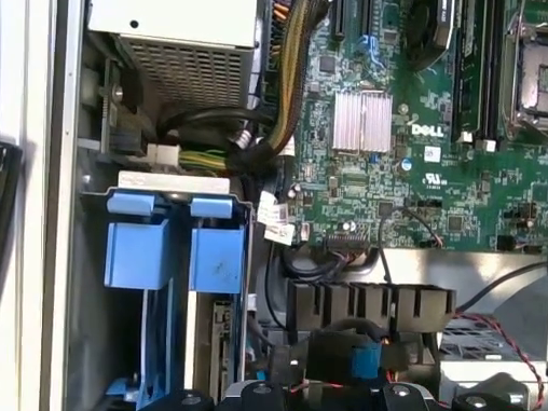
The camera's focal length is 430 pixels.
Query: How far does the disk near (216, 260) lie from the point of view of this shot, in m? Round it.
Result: The disk near (216, 260) sits about 0.18 m away.
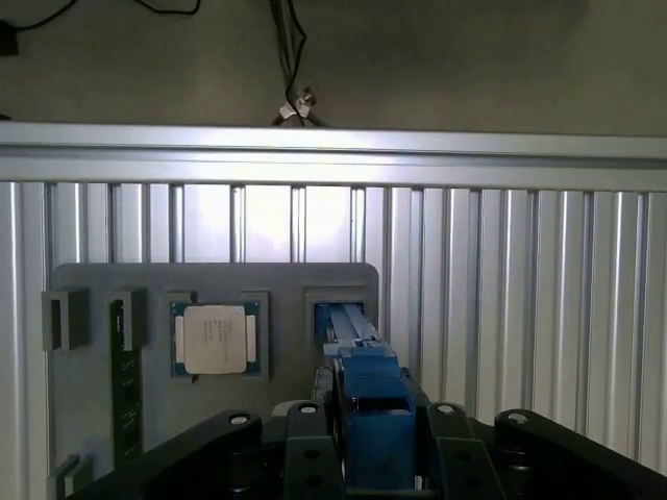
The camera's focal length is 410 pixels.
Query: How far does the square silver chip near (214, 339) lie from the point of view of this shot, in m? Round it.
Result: The square silver chip near (214, 339) sits about 0.25 m away.
